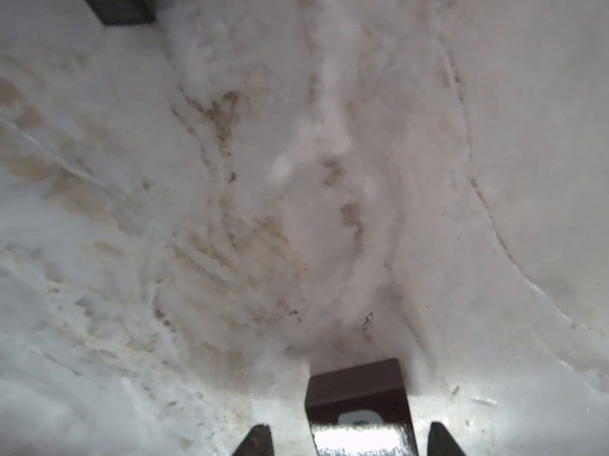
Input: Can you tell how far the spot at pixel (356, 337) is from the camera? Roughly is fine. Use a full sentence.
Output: The distance between the lens and the spot at pixel (356, 337) is 10 centimetres.
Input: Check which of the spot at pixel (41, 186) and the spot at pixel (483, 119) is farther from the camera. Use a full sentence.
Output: Given the spot at pixel (41, 186) and the spot at pixel (483, 119), the farther one from the lens is the spot at pixel (41, 186).
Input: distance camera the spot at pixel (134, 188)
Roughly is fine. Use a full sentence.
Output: The spot at pixel (134, 188) sits 10 centimetres from the camera.
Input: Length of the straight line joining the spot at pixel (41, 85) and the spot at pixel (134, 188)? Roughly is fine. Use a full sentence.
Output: The estimated distance from the spot at pixel (134, 188) to the spot at pixel (41, 85) is 3 centimetres.
